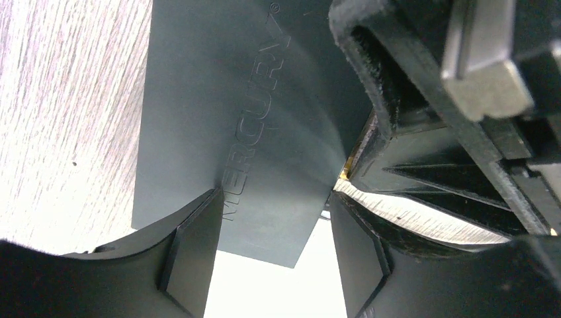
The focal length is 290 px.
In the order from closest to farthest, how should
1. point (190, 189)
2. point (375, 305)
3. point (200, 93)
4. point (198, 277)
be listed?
1. point (375, 305)
2. point (198, 277)
3. point (200, 93)
4. point (190, 189)

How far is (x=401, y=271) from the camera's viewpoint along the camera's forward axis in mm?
60

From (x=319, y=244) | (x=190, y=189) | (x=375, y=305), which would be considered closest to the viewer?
(x=375, y=305)

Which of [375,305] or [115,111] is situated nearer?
[375,305]

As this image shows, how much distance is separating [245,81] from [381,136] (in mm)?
63

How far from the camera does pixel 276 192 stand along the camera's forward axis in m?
0.148

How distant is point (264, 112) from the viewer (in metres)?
0.128

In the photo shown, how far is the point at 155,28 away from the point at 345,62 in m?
0.080

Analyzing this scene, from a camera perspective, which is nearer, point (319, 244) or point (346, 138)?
point (346, 138)

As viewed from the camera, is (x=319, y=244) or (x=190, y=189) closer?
(x=190, y=189)

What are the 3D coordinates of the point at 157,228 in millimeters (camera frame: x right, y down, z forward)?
(-40, 22, 91)

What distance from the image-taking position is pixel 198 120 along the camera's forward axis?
0.131m

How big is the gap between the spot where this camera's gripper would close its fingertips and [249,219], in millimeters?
21

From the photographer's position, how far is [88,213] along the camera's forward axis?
0.625ft

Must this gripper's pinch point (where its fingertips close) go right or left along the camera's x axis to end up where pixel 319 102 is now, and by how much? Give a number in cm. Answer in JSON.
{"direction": "right", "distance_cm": 2.0}

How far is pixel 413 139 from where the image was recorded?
0.272 ft

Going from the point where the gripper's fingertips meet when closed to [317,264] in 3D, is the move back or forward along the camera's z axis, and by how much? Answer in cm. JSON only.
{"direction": "forward", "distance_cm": 5.8}

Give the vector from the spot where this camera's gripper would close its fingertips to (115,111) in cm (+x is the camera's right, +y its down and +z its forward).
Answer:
(-8.8, -4.5, 0.7)

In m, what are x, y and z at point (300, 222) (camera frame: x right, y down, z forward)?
(0.011, 0.035, 0.157)

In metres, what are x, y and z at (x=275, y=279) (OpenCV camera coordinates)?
(-0.004, 0.091, 0.217)

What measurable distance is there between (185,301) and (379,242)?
63 millimetres

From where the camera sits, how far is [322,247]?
0.657 feet

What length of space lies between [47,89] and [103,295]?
0.147 m

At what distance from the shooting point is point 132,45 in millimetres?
140

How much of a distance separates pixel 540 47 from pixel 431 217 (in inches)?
7.00

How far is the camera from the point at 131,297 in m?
0.060

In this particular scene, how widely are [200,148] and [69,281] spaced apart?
94 mm
